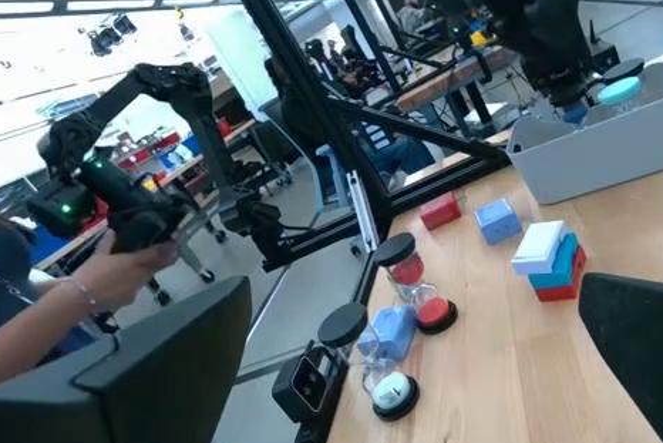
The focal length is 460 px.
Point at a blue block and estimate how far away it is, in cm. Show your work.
Position in the image: (495, 217)
Opposite edges: (490, 204), (505, 238)
Apparent size = sqrt((505 - 490)^2 + (238 - 204)^2) = 37 px
Actual size: about 4.7 cm
Distance from the camera = focal length * actual size / apparent size = 460 * 4.7 / 37 = 58.4 cm
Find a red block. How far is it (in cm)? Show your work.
Position in the image: (441, 211)
Opposite edges: (422, 220), (457, 202)
Apparent size = sqrt((457 - 422)^2 + (220 - 202)^2) = 39 px
Actual size: about 5.9 cm
Distance from the camera = focal length * actual size / apparent size = 460 * 5.9 / 39 = 69.6 cm
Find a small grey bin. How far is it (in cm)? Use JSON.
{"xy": [571, 160], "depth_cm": 53.5}
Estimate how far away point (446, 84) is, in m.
1.846
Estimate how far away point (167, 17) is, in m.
4.425
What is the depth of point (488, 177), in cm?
76.0
